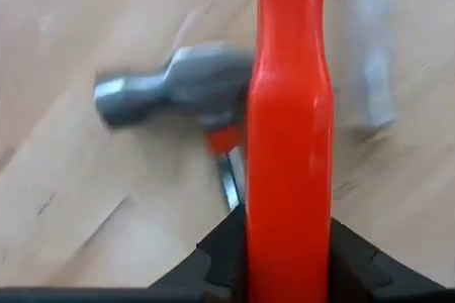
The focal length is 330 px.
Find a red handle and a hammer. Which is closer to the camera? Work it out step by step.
Red handle: pixel (291, 97), depth ~ 7.1 cm
Hammer: pixel (197, 89), depth ~ 10.5 cm
Compare the depths: 7.1 < 10.5
Closer: red handle
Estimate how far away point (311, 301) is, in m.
0.075
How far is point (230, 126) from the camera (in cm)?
11.2
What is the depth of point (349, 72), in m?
0.117
